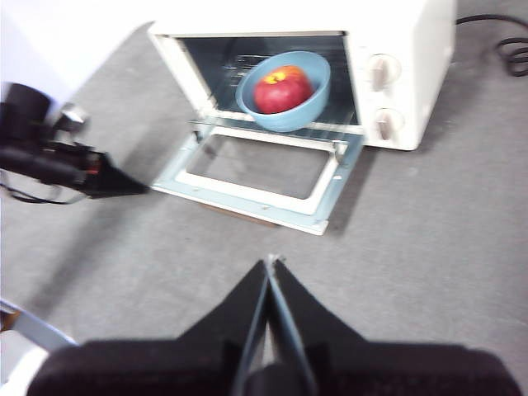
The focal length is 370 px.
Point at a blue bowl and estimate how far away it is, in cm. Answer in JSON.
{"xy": [294, 119], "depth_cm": 44.6}
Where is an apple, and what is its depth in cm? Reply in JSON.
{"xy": [283, 88], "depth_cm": 44.7}
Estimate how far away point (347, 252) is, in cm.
45.6
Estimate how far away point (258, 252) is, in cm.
49.8
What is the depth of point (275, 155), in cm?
59.6
